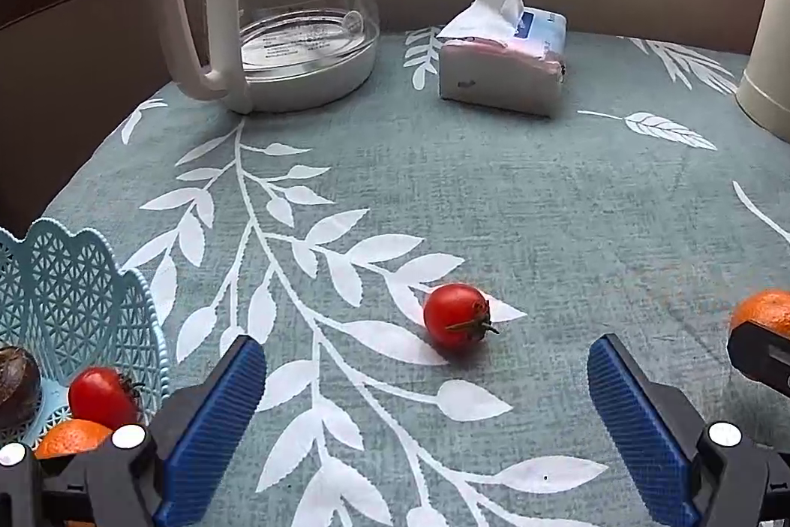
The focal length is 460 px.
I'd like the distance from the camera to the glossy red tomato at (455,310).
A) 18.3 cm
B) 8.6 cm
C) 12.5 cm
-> A
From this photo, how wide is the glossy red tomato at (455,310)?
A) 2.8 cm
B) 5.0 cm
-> A
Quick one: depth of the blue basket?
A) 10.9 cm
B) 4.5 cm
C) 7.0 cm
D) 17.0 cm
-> D
